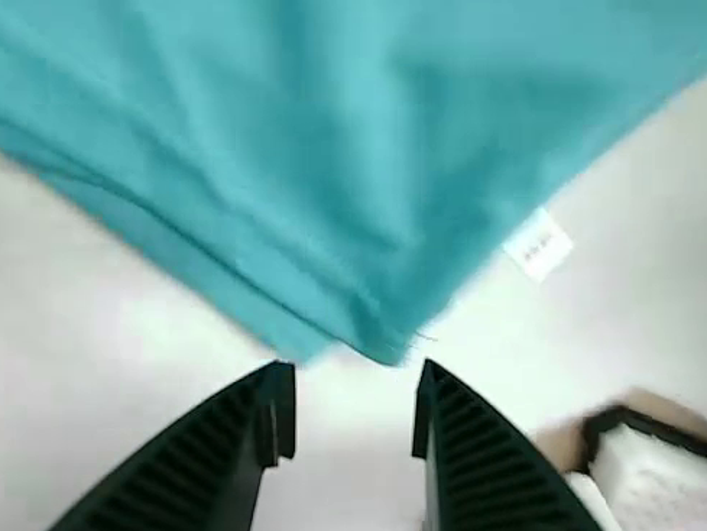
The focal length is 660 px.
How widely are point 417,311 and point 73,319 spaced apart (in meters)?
0.099

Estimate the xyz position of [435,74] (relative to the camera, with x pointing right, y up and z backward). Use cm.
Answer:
(1.9, 4.5, -15.9)

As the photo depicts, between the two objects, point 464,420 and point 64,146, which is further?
point 64,146

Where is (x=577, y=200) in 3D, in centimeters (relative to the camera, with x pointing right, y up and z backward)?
(6.2, 1.8, -18.8)

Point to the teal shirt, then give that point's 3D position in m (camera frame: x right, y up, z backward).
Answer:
(343, 132), at (-0.003, 0.033, -0.162)

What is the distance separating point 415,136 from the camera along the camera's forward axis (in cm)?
16.8

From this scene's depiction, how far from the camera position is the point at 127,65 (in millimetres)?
146

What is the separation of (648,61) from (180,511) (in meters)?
0.147

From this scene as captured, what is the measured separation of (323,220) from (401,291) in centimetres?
3.3

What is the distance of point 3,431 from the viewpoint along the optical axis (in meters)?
0.199

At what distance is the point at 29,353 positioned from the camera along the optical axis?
0.184 metres

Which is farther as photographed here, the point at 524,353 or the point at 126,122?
the point at 524,353

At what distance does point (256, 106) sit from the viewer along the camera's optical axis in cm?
15.6

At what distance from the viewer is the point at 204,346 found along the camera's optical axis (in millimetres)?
194

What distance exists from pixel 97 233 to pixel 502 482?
12.1 centimetres

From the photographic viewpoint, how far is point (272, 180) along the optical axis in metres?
0.168

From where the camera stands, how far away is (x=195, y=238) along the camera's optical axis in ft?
0.564

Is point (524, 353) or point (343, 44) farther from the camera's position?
point (524, 353)
